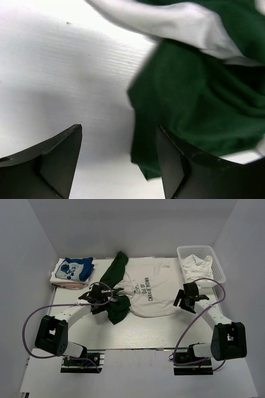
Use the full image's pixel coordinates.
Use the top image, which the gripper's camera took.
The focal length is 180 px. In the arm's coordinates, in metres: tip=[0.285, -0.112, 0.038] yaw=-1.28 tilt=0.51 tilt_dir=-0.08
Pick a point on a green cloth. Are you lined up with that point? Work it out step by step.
Green cloth: pixel (199, 103)
Where the gripper would land: (113, 116)
Gap right in the picture ≈ 0.080 m
Gap up in the picture ≈ 0.013 m
Picture right, in the arm's axes = (cos(yaw), sin(yaw)) = (cos(-1.28), sin(-1.28)) = (0.287, -0.958)
Picture up, in the arm's axes = (-sin(yaw), cos(yaw)) = (0.958, 0.287)
Move = gap right × picture right + gap up × picture up = 0.080 × (0.287, -0.958) + 0.013 × (0.958, 0.287) = (0.035, -0.073) m
Goal = tip + move = (0.285, -0.112) + (0.035, -0.073) = (0.320, -0.185) m
Length of the move = √(0.035² + (-0.073)²) = 0.081 m
Lined up (within 0.02 m)? 0.081 ≥ 0.02, so no
